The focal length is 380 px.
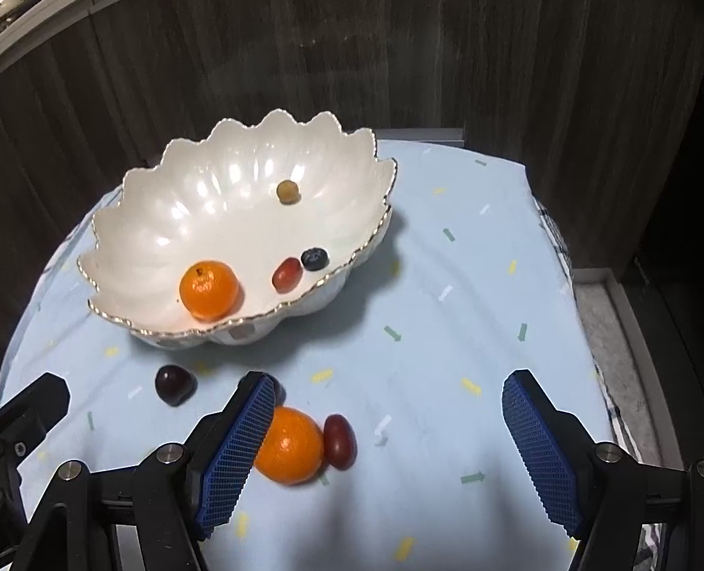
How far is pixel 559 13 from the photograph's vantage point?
37.1 centimetres

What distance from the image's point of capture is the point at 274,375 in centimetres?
25.9

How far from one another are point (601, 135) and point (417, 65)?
337 millimetres

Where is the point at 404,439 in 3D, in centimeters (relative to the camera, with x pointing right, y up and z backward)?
(3.1, -9.4, -21.7)

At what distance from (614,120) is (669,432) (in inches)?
24.03

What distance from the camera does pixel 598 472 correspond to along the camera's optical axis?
0.062 m

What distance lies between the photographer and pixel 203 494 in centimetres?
6.8

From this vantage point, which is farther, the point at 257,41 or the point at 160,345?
the point at 257,41

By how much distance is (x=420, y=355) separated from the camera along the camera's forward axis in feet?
0.833

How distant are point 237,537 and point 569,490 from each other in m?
0.200

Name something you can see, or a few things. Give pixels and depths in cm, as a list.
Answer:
- dark red grape (339, 441): 20.9 cm
- loose mandarin (293, 444): 19.3 cm

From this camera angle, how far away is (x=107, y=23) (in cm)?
40.9

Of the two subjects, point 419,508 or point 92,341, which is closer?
point 419,508

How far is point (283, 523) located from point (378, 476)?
64 mm

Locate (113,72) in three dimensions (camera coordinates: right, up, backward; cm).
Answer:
(-41.7, 35.4, -48.0)

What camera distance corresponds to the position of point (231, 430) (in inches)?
3.45

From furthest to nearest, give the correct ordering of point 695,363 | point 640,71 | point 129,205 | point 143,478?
point 695,363 > point 640,71 > point 129,205 > point 143,478

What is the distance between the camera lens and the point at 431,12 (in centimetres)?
41.1
